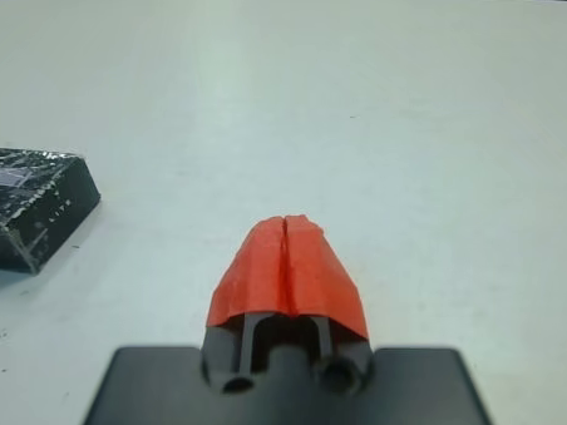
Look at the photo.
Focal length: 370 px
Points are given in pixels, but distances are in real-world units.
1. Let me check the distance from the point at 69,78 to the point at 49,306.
Best guess: 26.1 centimeters.
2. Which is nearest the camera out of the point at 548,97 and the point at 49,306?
The point at 49,306 is closest.
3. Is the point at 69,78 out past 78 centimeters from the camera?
Nope
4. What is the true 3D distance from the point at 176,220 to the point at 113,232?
Best guess: 2.8 centimeters.
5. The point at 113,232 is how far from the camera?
The point at 113,232 sits about 17.0 centimeters away.
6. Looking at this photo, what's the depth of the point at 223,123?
It's roughly 25.6 centimeters from the lens.
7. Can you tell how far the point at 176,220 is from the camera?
Looks like 17.5 centimeters.
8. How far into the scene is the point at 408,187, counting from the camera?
Roughly 19.0 centimeters.
